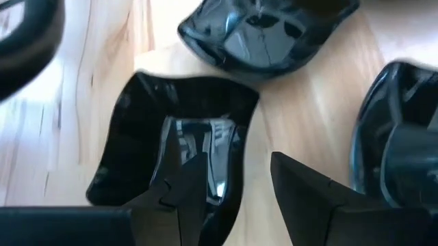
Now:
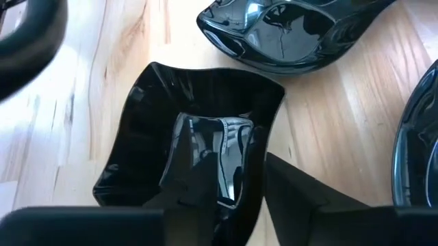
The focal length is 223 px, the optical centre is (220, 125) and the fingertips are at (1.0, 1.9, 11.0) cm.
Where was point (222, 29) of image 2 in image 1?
[202, 37]
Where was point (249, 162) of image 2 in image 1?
[232, 160]
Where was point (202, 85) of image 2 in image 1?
[185, 91]
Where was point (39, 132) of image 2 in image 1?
[27, 139]
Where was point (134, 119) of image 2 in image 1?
[123, 125]
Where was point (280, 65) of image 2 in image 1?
[256, 70]
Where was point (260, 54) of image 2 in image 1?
[239, 60]
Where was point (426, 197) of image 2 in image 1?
[380, 187]
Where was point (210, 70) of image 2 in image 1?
[191, 77]
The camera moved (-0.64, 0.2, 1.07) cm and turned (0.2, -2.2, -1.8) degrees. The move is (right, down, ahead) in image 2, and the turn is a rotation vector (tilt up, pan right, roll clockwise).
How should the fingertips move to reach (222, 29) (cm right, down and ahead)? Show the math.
Match in image 1: (202, 37)
Lens distortion: small
With the camera's turn undone = (202, 37) rotated by (-0.2, 2.2, 1.8) degrees = (213, 38)
Disparity in x = 213 − 222 = -9 px, too small to triangulate
Depth ≈ 14.5 cm
Right of the camera = (x − centre x) × depth ÷ focal length = (222 − 220) × 14.5 ÷ 223 = 0.1 cm
Down from the camera = (y − centre y) × depth ÷ focal length = (29 − 125) × 14.5 ÷ 223 = -6.2 cm
From the fingertips = (right, down, depth) − fingertips = (0.1, -6.2, 14.5) − (1.0, 1.9, 11.0) = (-0.9, -8.1, 3.5) cm
Between the fingers? no
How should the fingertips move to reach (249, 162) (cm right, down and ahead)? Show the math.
Match in image 1: (232, 160)
Lens distortion: small, but there's too little parallax to triangulate reliably
Depth ≈ 12.6 cm
Right of the camera = (x − centre x) × depth ÷ focal length = (249 − 220) × 12.6 ÷ 223 = 1.6 cm
Down from the camera = (y − centre y) × depth ÷ focal length = (162 − 125) × 12.6 ÷ 223 = 2.1 cm
From the fingertips = (right, down, depth) − fingertips = (1.6, 2.1, 12.6) − (1.0, 1.9, 11.0) = (0.6, 0.2, 1.6) cm
Between the fingers? maybe
